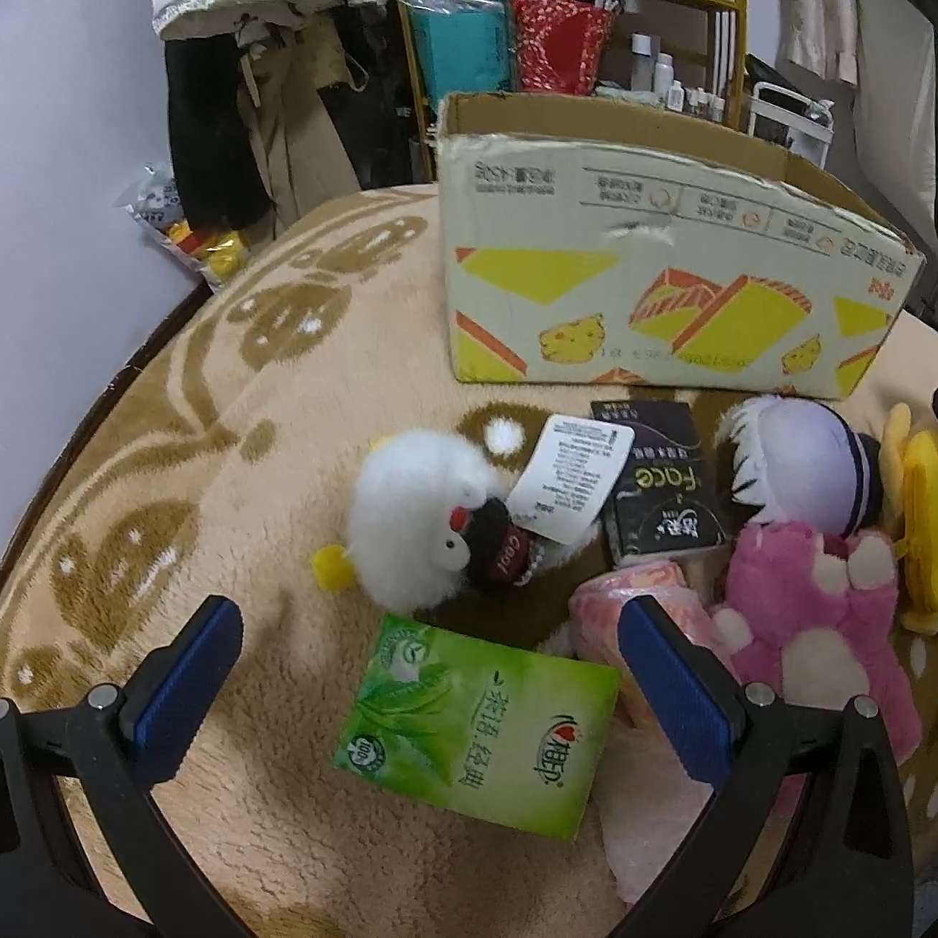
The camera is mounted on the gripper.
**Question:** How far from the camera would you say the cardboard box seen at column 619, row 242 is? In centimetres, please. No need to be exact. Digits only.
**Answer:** 14

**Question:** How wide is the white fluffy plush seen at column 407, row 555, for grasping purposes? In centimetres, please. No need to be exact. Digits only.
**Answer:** 4

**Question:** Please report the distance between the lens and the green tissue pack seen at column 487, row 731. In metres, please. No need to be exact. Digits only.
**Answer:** 0.10

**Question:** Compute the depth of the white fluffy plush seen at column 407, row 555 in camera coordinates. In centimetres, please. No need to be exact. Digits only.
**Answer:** 13

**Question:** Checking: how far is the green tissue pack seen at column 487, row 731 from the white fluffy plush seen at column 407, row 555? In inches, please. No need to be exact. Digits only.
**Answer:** 2

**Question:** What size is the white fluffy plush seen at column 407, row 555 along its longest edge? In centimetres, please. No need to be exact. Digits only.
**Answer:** 6

